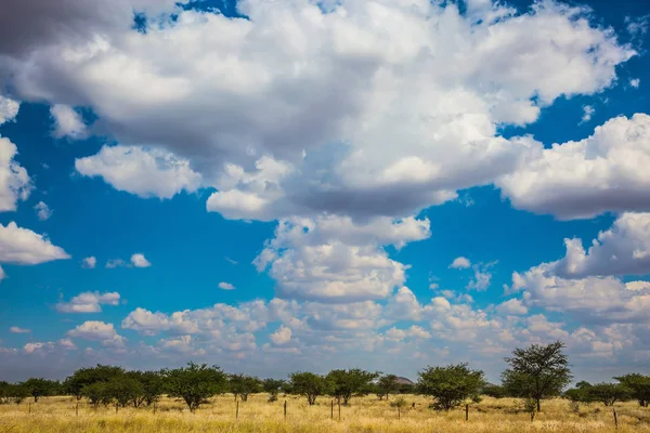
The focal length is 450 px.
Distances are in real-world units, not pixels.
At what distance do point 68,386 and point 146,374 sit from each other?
1222 cm

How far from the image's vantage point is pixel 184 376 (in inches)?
1961

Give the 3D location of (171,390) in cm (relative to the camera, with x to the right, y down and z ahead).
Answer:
(-1627, 1845, 4788)

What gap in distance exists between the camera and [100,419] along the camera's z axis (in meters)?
27.6

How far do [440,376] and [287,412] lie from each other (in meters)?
17.9

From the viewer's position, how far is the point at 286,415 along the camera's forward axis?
38.9 metres

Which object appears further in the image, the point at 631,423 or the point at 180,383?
the point at 180,383

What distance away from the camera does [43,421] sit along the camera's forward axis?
26766mm

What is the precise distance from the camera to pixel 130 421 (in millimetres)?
26859

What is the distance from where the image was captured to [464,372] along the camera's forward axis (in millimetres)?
51844

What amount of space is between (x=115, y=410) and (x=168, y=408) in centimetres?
773

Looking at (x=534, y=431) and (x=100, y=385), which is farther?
(x=100, y=385)

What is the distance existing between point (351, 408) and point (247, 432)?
3069cm

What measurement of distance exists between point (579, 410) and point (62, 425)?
5069cm

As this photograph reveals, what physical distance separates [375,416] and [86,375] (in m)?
50.5

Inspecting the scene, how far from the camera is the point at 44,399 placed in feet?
249

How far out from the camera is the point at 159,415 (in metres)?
31.9

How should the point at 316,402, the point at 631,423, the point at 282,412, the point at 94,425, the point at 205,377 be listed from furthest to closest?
the point at 316,402
the point at 205,377
the point at 282,412
the point at 631,423
the point at 94,425

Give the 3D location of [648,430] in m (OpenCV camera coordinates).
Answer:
(20.72, 13.71, 28.91)

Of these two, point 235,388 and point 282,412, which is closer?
point 282,412

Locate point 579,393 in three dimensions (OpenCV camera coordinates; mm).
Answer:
(38501, 26844, 68375)

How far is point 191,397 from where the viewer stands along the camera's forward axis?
163 feet

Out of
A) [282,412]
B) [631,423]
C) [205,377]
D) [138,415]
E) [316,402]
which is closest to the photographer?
[138,415]
